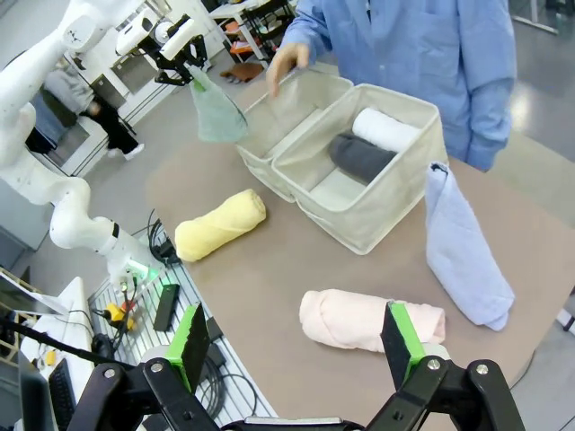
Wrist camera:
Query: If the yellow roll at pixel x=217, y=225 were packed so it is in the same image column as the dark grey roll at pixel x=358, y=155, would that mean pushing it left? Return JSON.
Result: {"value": "no"}
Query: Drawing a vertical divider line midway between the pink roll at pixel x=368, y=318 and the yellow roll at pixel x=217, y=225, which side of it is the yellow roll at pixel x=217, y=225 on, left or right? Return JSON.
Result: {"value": "left"}
